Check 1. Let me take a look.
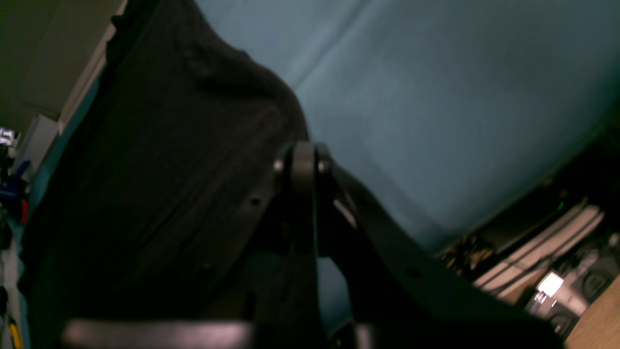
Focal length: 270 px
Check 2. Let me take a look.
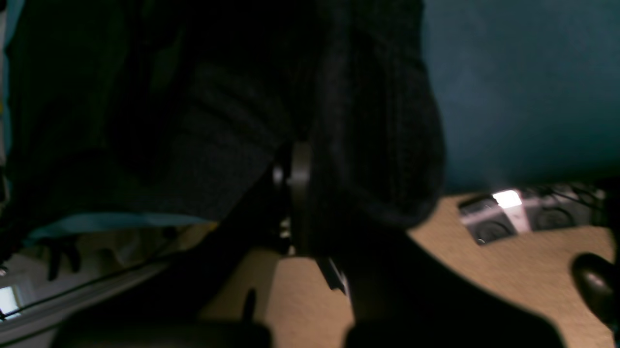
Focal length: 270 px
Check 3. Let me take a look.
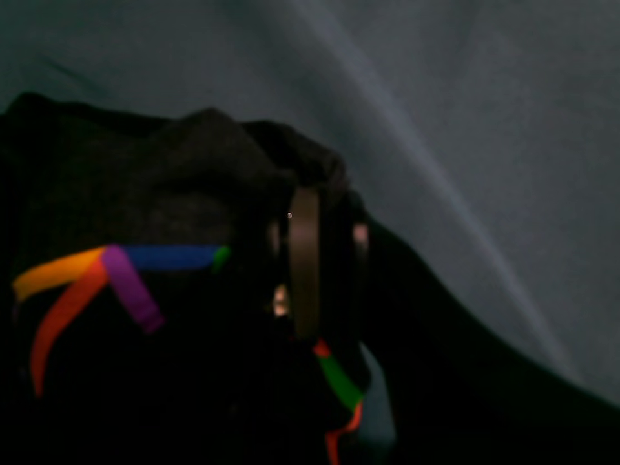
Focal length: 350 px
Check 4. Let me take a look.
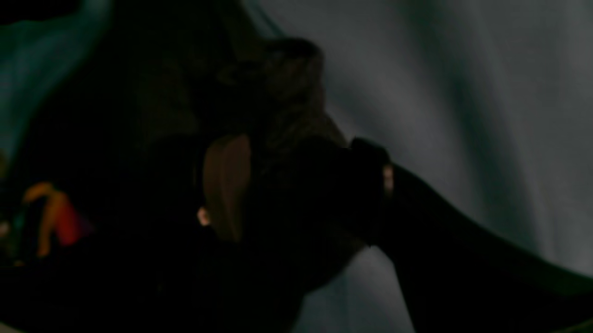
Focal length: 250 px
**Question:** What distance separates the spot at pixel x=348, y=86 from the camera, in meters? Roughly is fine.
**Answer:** 0.14

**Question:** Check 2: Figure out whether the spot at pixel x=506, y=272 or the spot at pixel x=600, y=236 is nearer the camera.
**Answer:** spot at pixel x=600, y=236

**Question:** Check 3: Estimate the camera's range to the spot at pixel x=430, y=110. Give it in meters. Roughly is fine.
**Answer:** 0.12

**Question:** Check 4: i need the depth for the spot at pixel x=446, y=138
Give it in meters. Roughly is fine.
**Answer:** 0.13

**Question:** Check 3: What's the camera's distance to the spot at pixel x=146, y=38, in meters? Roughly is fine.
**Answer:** 0.16

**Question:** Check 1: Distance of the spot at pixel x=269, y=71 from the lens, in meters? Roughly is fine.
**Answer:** 0.28

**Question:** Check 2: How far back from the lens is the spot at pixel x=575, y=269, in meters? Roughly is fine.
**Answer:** 0.57

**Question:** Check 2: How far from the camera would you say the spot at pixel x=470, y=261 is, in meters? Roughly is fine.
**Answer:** 0.74

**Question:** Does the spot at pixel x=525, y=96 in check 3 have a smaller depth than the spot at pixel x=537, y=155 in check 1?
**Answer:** yes

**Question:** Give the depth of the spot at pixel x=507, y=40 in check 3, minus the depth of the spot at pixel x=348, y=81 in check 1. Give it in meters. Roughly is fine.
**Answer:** -0.12

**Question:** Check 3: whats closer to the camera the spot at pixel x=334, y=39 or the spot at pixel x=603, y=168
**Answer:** spot at pixel x=603, y=168

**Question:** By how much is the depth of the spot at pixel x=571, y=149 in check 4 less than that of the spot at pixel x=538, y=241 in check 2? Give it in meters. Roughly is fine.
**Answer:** 0.53

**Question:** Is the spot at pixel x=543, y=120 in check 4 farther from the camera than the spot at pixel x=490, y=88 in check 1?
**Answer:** no

